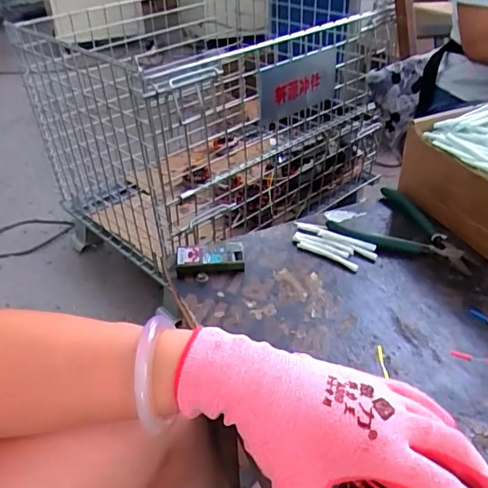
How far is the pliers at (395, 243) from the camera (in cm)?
53.0
